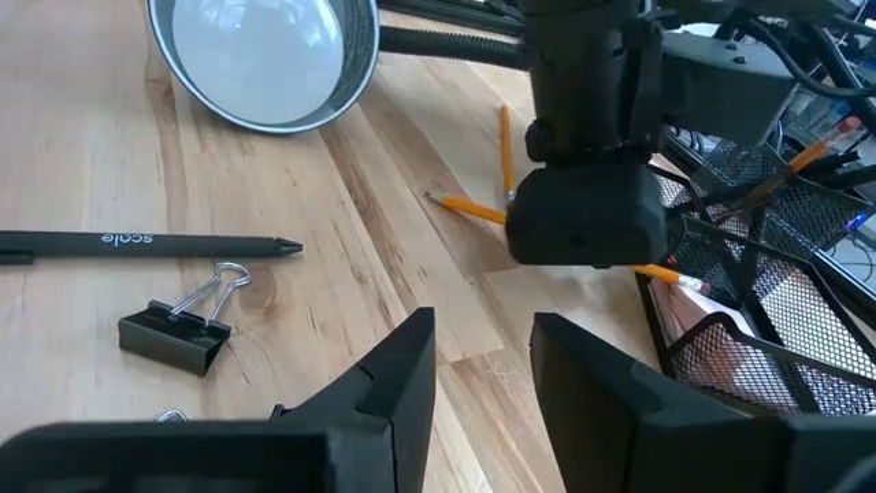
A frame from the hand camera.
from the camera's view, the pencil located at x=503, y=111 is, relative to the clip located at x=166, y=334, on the right.
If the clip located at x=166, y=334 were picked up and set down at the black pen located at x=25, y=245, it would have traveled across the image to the left.
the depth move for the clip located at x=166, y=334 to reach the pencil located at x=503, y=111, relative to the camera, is farther
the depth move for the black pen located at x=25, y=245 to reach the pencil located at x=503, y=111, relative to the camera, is farther
